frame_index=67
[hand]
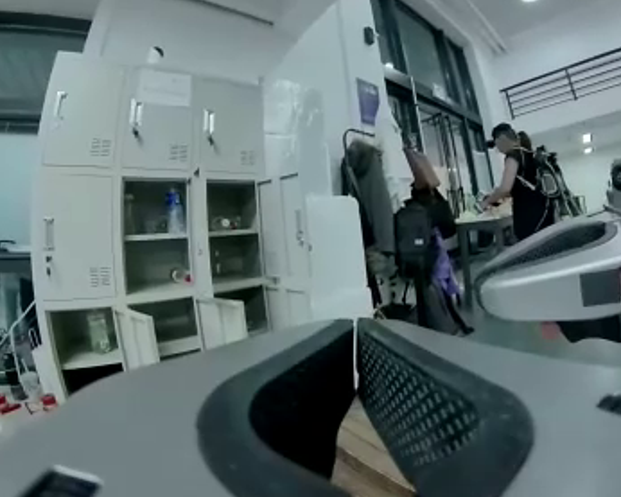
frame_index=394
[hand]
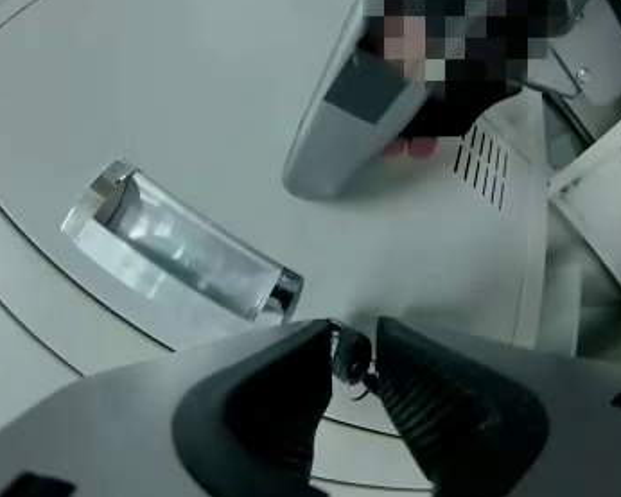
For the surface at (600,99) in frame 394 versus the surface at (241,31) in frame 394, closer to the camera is the surface at (600,99) in frame 394.
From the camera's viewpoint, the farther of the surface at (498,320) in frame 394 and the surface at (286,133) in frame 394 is the surface at (498,320) in frame 394.
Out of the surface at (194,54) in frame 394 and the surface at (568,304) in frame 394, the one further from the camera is the surface at (568,304) in frame 394.
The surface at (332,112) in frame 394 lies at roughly 0.08 m from the camera.
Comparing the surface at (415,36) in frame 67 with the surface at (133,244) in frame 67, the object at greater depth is the surface at (415,36) in frame 67.
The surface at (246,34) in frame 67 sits 1.56 m from the camera.
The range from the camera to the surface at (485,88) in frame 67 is 4.09 m.
